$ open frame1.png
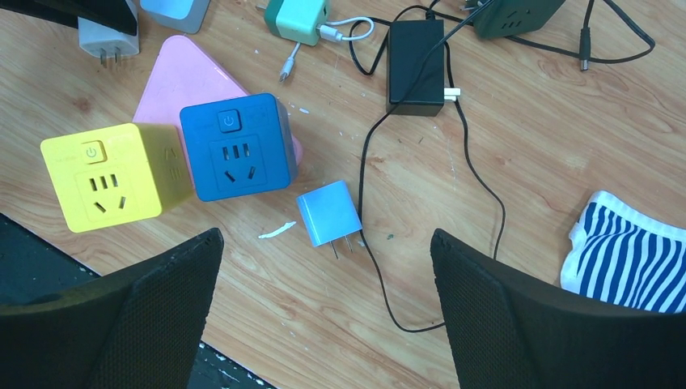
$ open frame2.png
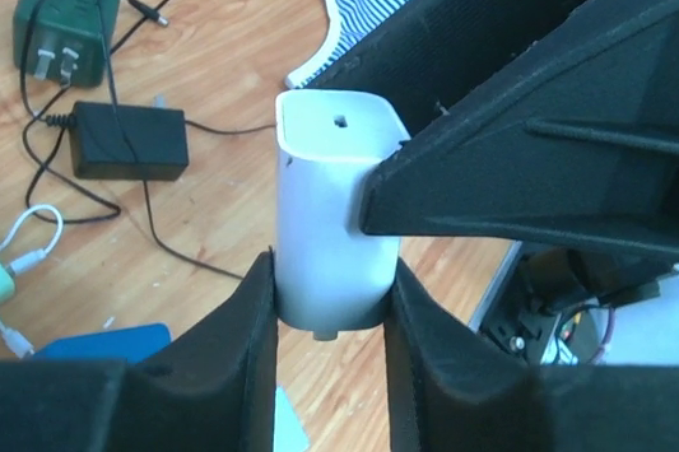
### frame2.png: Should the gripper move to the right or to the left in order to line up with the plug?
left

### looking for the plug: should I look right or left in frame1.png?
left

